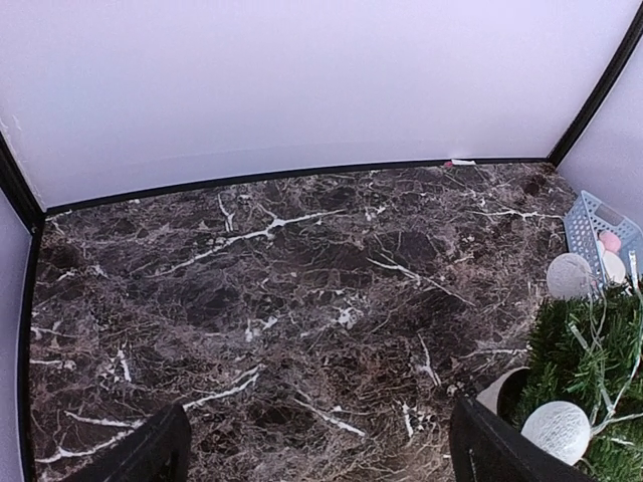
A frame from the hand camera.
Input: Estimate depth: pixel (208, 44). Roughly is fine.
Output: 36 cm
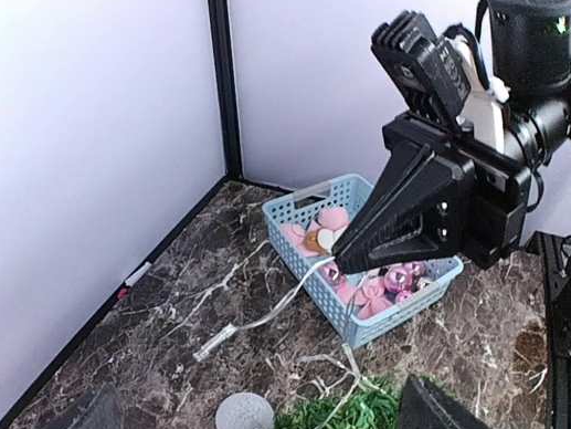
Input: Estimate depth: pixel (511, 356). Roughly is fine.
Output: 49 cm
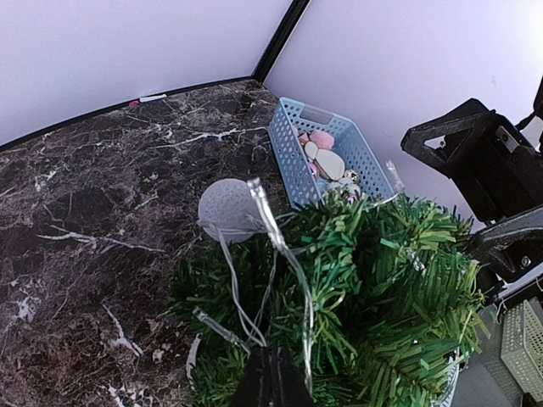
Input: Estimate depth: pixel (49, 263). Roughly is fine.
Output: 27 cm
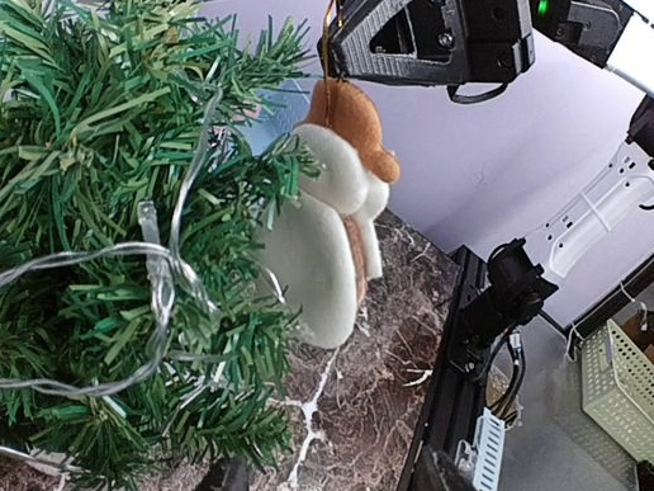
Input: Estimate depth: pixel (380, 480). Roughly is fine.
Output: 36 cm
